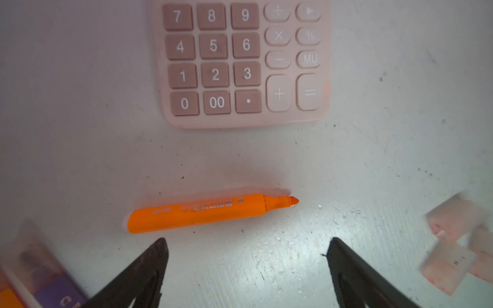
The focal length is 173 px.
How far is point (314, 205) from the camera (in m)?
0.14
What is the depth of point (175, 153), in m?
0.13
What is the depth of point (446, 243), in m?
0.14
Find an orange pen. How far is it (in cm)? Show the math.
Pixel: (197, 213)
Edge pixels: (127, 223), (296, 198)
Size in the image = sqrt((296 - 127)**2 + (223 - 198)**2) = 171 px
Actual size ~ 11.9 cm
Distance from the camera = focal length * actual size / size in the image = 173 * 11.9 / 171 = 12.0 cm
